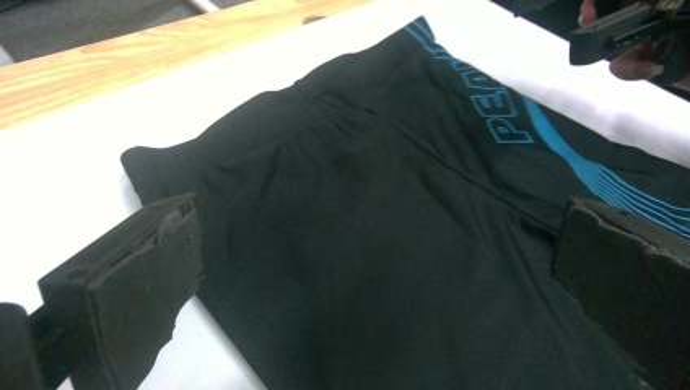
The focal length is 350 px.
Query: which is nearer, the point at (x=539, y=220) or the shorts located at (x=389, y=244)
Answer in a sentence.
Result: Comparing how far the point at (x=539, y=220) and the shorts located at (x=389, y=244) are from the camera, the nearer is the shorts located at (x=389, y=244).
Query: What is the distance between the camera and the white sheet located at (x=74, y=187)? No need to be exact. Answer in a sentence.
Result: The white sheet located at (x=74, y=187) is at a depth of 21 cm.
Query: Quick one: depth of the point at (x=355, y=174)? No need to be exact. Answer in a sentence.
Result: From the lens, the point at (x=355, y=174) is about 24 cm away.
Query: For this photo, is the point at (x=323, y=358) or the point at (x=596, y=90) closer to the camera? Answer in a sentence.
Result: In the comparison between the point at (x=323, y=358) and the point at (x=596, y=90), the closer to the camera is the point at (x=323, y=358).
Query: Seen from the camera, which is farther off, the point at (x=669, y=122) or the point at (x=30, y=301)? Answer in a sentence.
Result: Comparing the point at (x=669, y=122) with the point at (x=30, y=301), the object at greater depth is the point at (x=669, y=122).
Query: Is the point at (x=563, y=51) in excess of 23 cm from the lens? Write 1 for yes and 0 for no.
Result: 1
